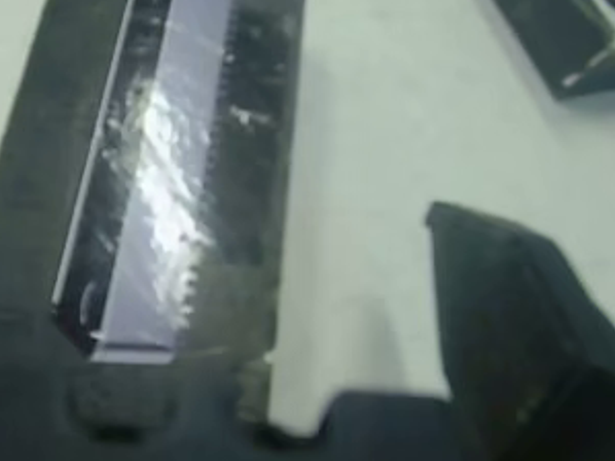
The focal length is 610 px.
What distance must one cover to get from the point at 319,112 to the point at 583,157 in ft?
0.23

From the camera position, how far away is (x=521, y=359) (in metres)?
0.09

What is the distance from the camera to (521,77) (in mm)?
185

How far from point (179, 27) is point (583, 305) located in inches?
3.34

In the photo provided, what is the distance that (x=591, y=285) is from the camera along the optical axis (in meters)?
0.16

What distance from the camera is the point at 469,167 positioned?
0.541ft

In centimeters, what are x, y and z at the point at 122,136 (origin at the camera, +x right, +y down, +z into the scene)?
(-3.3, -1.7, 10.6)

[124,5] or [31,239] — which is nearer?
[31,239]

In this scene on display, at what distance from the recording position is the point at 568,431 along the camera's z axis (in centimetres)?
8.3

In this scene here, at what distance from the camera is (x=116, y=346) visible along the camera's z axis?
0.09 metres

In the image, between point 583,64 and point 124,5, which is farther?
point 583,64

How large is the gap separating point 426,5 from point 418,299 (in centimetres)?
9.0

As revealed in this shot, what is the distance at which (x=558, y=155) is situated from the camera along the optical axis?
0.577 ft

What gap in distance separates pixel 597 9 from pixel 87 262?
0.465 ft

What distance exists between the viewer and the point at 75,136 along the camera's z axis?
4.06 inches

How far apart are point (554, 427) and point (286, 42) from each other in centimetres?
8.4

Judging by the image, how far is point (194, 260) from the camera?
0.10 metres

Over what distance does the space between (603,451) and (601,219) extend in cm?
10.2

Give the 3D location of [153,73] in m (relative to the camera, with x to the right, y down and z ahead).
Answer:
(-0.029, -0.030, 0.115)

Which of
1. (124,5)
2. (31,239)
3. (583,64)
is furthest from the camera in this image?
(583,64)

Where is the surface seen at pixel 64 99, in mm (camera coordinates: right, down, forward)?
(-44, -24, 106)

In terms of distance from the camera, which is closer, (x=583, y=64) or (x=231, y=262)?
(x=231, y=262)

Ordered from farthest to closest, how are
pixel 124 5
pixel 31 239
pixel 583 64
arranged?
pixel 583 64, pixel 124 5, pixel 31 239
